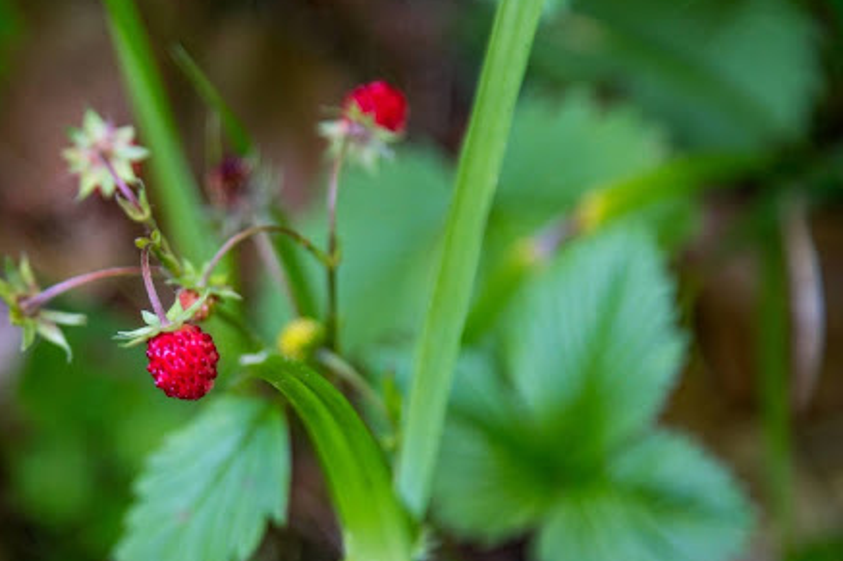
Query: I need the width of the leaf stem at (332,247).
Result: 0.1 centimeters
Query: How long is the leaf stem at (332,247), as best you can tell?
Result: 3.0 centimeters
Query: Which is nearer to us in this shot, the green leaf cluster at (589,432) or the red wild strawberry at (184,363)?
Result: The red wild strawberry
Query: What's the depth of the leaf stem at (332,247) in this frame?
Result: 22.4 centimeters
